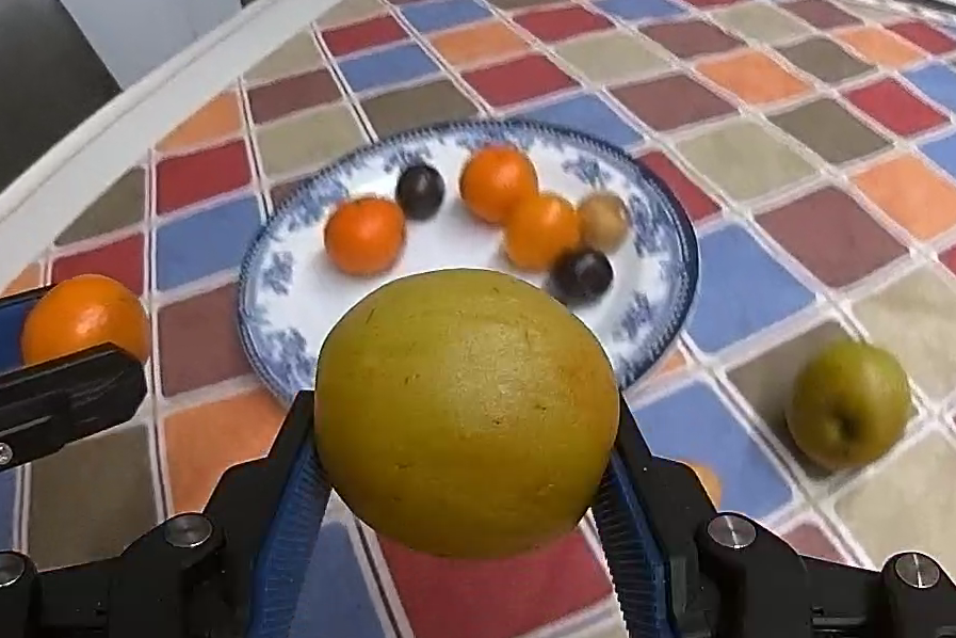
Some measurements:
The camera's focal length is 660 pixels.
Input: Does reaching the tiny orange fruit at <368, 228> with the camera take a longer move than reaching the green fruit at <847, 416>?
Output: yes
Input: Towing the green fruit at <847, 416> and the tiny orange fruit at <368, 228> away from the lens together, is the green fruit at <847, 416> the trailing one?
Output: yes
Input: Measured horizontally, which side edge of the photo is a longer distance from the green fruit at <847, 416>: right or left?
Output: left
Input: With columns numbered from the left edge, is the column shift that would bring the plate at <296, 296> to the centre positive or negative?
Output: positive
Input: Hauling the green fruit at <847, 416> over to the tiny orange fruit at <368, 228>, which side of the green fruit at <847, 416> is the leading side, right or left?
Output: left
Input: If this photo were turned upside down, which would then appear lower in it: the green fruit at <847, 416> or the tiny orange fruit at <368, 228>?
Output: the tiny orange fruit
